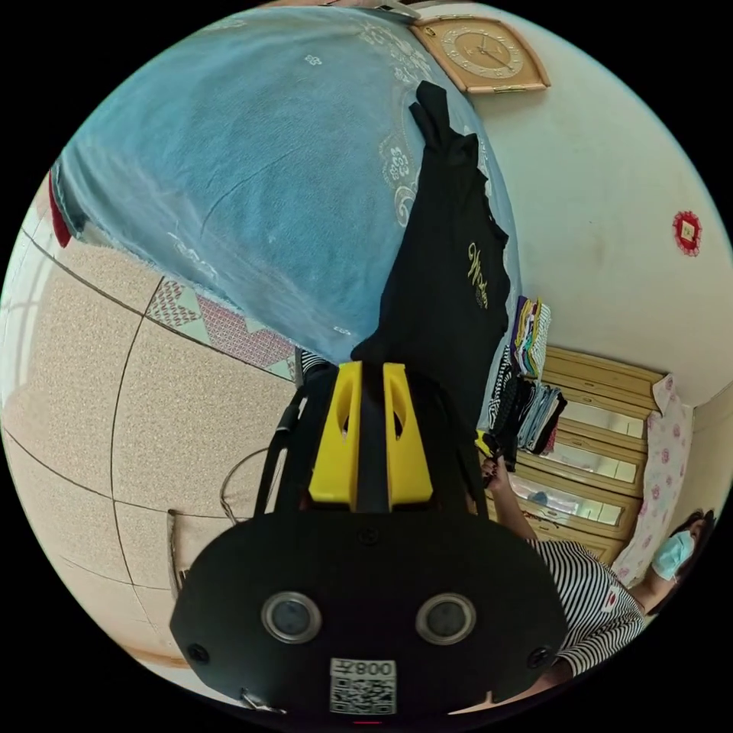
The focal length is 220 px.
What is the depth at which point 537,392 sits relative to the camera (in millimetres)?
940

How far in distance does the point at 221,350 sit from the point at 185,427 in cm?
25.4

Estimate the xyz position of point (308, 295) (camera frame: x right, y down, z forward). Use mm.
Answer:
(-52, -63, 167)

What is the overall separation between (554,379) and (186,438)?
227.0 cm

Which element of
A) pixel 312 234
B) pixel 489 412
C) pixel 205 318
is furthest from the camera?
pixel 489 412

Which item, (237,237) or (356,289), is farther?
(356,289)

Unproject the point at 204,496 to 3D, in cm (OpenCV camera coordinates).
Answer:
(-58.6, 44.0, 53.8)

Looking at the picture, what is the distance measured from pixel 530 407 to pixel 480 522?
1.220m

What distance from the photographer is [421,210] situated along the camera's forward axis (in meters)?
0.218

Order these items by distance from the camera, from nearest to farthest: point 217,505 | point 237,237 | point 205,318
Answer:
point 237,237
point 205,318
point 217,505

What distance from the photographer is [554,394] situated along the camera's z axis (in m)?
0.881

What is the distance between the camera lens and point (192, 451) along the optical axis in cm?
49.6

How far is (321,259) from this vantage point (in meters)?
0.149

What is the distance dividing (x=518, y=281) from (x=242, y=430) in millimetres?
1479

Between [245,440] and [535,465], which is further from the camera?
[535,465]

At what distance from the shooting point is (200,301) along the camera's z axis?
43.6cm

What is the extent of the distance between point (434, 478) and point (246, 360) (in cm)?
63.9

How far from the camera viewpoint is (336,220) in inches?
5.56

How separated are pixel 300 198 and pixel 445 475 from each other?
177mm

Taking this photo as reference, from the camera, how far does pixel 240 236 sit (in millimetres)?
106

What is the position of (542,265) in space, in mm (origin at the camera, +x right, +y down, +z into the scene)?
(980, -604, 893)

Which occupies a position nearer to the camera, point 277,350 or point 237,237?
point 237,237

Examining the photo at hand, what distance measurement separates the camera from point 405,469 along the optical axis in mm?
67
